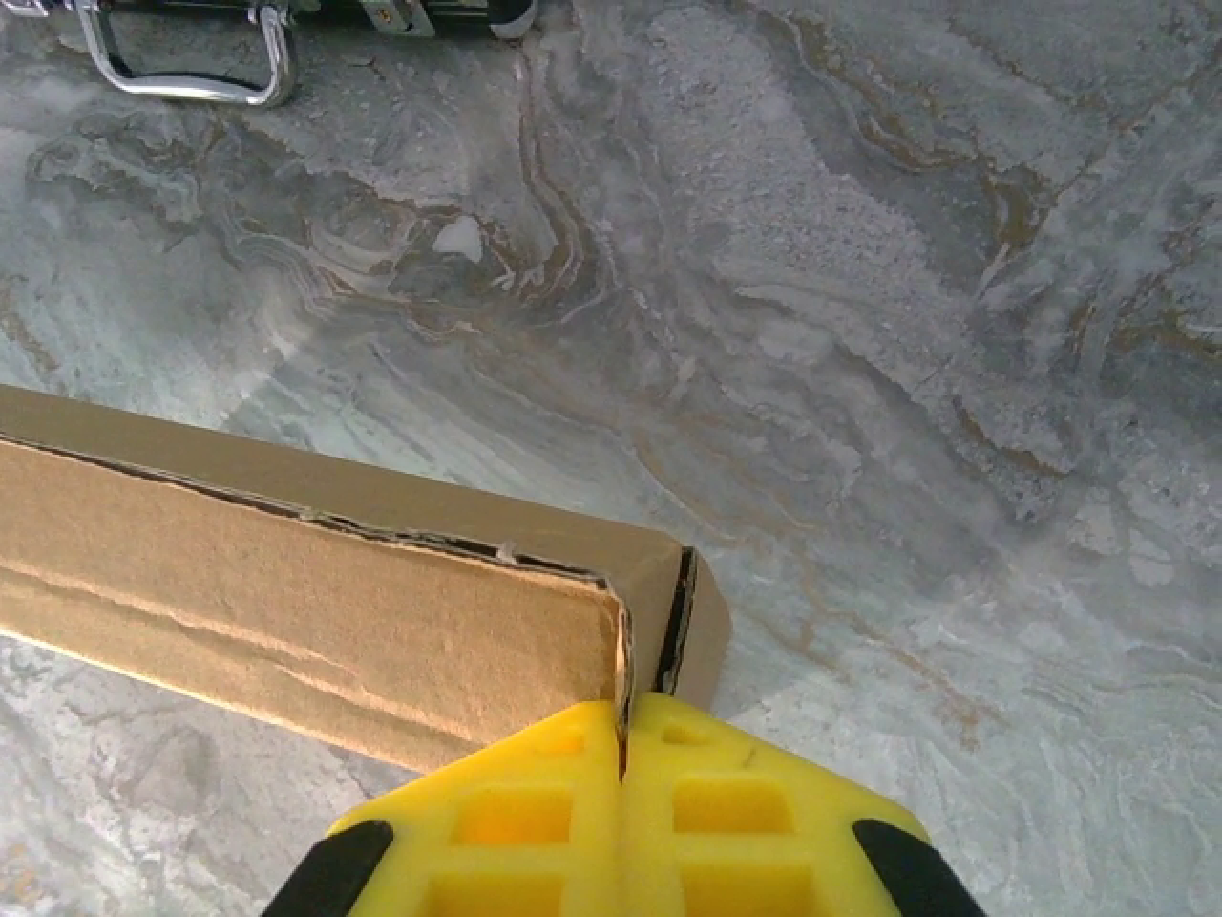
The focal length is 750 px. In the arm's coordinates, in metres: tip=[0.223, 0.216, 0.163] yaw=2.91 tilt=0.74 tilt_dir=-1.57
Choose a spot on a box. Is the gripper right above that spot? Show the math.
Box: pixel (401, 619)
Spot straight below the gripper: (721, 697)
Error right in the picture ≈ -0.028 m
Error up in the picture ≈ 0.015 m
Picture right, in the arm's axes = (cos(yaw), sin(yaw)) = (cos(2.91), sin(2.91)) = (-0.973, 0.230)
Picture up, in the arm's axes = (-sin(yaw), cos(yaw)) = (-0.230, -0.973)
Move = error right × picture right + error up × picture up = -0.028 × (-0.973, 0.230) + 0.015 × (-0.230, -0.973) = (0.024, -0.021) m
Target = tip + move = (0.223, 0.216) + (0.024, -0.021) = (0.247, 0.195) m
Length of the move = √(0.024² + (-0.021)²) = 0.032 m
Lined up (within 0.02 m)? 0.032 ≥ 0.02, so no
